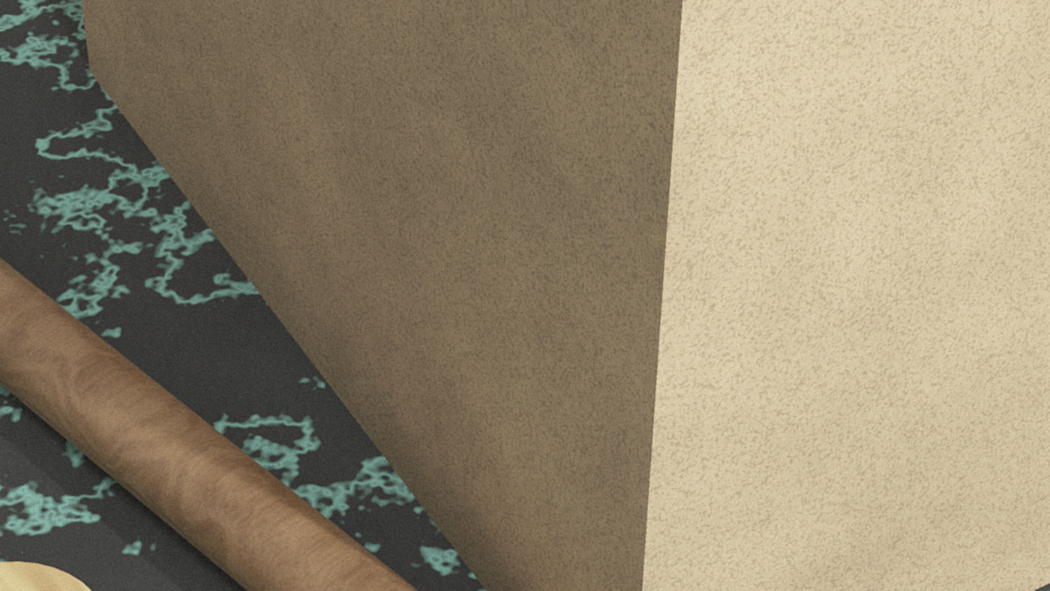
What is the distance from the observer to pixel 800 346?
1.784 feet

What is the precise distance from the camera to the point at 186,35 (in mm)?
709

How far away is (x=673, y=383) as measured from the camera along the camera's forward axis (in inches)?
20.84

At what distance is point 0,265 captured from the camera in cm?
69.8

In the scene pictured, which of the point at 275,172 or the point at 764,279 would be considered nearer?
the point at 764,279

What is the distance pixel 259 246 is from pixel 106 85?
0.103 meters

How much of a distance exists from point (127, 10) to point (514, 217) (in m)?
0.224

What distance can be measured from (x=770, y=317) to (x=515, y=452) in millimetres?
92

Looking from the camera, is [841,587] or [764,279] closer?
[764,279]

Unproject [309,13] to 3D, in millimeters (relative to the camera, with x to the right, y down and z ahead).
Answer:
(-50, -65, 625)

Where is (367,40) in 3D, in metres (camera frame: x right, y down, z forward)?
(-0.035, -0.056, 0.599)

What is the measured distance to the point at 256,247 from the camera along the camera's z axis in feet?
2.350

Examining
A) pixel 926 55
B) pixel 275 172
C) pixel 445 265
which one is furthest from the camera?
pixel 275 172

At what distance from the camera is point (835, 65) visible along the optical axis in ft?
1.632

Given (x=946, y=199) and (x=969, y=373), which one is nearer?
(x=946, y=199)

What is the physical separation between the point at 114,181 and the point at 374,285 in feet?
0.466

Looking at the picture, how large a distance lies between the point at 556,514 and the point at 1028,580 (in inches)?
5.01

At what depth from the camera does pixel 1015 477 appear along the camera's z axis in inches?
24.29

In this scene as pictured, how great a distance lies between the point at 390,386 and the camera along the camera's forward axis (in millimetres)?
661

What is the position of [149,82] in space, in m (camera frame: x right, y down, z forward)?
(-0.104, -0.059, 0.751)

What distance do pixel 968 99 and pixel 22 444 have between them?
27.6 centimetres

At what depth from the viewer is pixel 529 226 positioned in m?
0.555

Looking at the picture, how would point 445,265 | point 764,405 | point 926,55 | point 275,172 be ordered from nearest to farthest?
point 926,55, point 764,405, point 445,265, point 275,172
